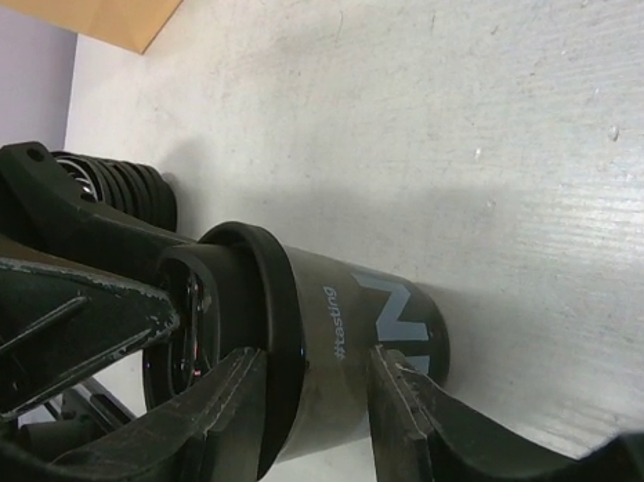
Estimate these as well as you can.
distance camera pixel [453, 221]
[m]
0.230
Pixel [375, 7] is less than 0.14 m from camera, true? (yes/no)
No
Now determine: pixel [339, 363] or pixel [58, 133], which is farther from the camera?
pixel [58, 133]
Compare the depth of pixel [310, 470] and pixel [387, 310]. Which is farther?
pixel [310, 470]
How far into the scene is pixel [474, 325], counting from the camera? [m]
0.216
